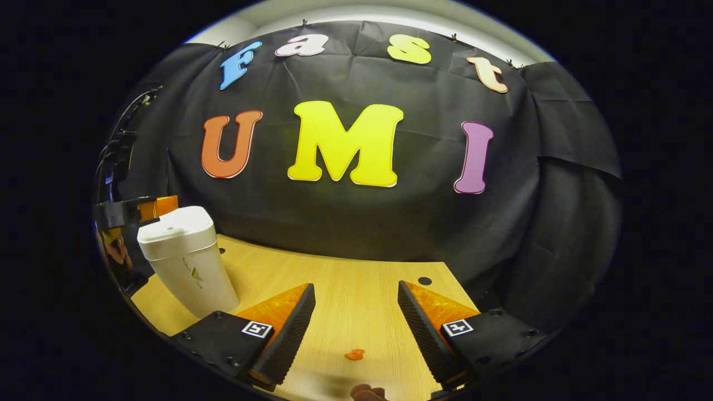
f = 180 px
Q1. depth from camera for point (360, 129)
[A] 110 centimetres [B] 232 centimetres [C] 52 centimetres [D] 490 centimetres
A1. C

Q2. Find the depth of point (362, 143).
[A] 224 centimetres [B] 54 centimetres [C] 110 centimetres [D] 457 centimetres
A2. B

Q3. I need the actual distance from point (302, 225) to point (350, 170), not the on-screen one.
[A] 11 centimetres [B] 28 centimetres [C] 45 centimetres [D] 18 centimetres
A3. B

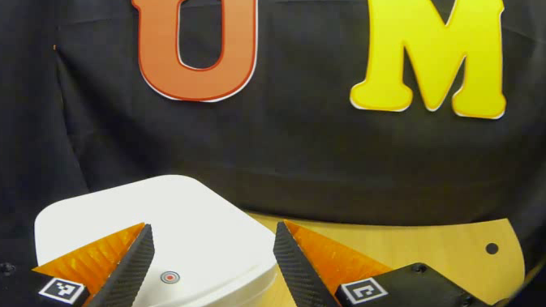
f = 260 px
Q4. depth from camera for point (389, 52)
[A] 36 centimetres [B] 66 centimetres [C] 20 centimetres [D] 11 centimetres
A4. A

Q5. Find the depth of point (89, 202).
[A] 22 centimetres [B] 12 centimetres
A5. A

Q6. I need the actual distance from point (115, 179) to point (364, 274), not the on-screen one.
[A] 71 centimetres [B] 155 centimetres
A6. A

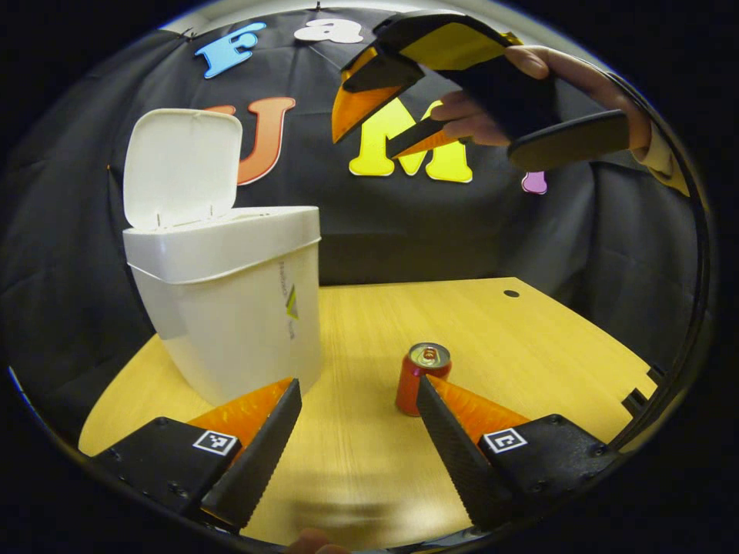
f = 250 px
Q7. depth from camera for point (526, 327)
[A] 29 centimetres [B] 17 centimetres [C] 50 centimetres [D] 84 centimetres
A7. C

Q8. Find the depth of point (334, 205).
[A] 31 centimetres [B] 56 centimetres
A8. B

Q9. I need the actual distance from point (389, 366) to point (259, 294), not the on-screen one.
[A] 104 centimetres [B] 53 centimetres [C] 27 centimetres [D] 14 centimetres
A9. C

